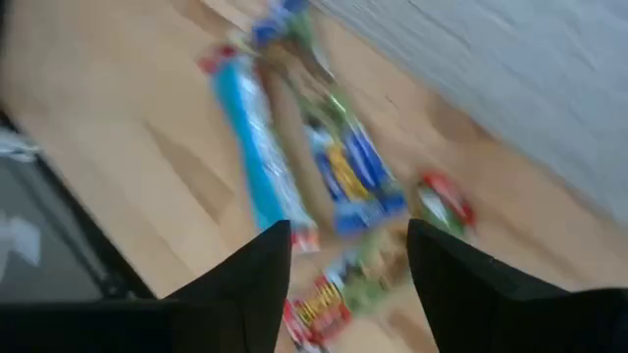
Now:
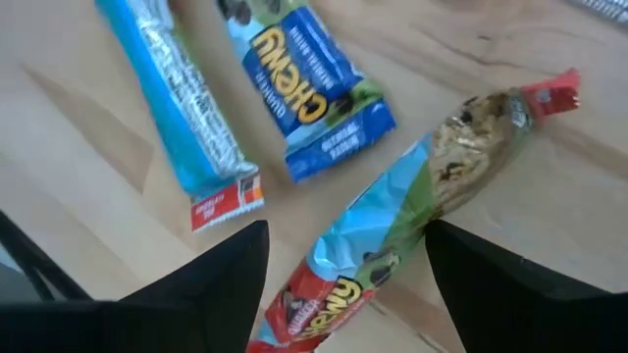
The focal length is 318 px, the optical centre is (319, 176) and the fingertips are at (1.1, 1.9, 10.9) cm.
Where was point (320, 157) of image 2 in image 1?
[358, 222]
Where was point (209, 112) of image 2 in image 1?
[288, 182]
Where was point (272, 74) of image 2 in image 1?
[334, 168]
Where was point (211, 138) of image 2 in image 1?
[286, 199]
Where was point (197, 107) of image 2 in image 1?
[280, 178]
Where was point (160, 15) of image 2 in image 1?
[262, 114]
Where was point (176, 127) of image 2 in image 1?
[264, 189]
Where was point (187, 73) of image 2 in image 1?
[277, 155]
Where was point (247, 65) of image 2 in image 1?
[317, 157]
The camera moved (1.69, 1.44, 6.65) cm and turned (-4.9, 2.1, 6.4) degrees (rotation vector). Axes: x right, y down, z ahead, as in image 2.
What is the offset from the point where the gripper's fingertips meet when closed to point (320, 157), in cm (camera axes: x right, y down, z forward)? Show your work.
Match in image 1: (358, 222)
Lens distortion: small
Without the rotation = (358, 222) rotated by (4.9, -2.1, -6.4) degrees = (349, 191)
Disparity in y = 191 − 157 = 34 px
Pixels from centre = 191 − 176 = 15 px
Depth = (focal length × move down − pixels from centre × move ahead) ÷ disparity = (318 × 1.44 − 15 × 6.65) ÷ 34 = (457.92 − 99.75) ÷ 34 = 358.17 ÷ 34 = 10.5 cm
Right of the camera = (x − centre x) × depth ÷ focal length = (320 − 319) × 10.5 ÷ 318 = 0.0 cm
Down from the camera = (y − centre y) × depth ÷ focal length = (157 − 176) × 10.5 ÷ 318 = -0.6 cm
Offset = (right, down, depth) − fingertips = (0.0, -0.6, 10.5) − (1.1, 1.9, 10.9) = (-1.1, -2.5, -0.4) cm
Between the fingers? no
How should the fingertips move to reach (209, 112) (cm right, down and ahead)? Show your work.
Match in image 1: (288, 182)
Lens distortion: small
Without the rotation = (288, 182) rotated by (4.9, -2.1, -6.4) degrees = (275, 159)
Disparity in x = 275 − 209 = 66 px
Pixels from centre = 275 − 319 = -44 px
Depth = (focal length × move right − pixels from centre × move ahead) ÷ disparity = (318 × 1.69 − (-44) × 6.65) ÷ 66 = (537.42 − (-292.6)) ÷ 66 = 830.02 ÷ 66 = 12.6 cm
Right of the camera = (x − centre x) × depth ÷ focal length = (209 − 319) × 12.6 ÷ 318 = -4.4 cm
Down from the camera = (y − centre y) × depth ÷ focal length = (112 − 176) × 12.6 ÷ 318 = -2.5 cm
Offset = (right, down, depth) − fingertips = (-4.4, -2.5, 12.6) − (1.1, 1.9, 10.9) = (-5.5, -4.4, 1.7) cm
Between the fingers? no
